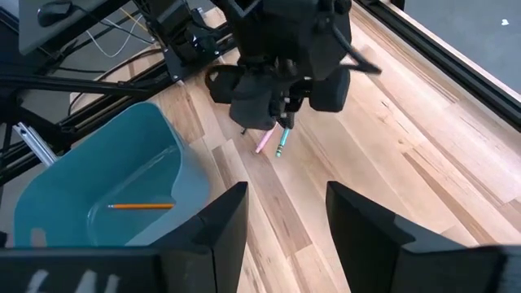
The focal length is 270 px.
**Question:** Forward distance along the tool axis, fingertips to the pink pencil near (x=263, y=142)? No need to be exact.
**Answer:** Roughly 35 centimetres.

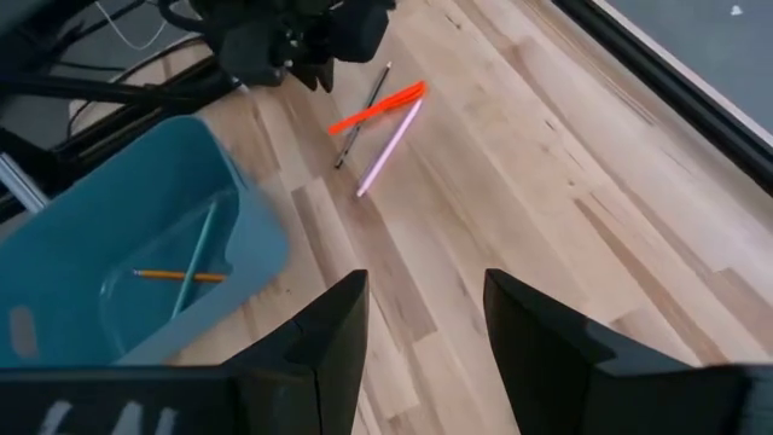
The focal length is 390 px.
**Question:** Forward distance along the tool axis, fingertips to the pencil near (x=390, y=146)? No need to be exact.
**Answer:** Roughly 38 centimetres.

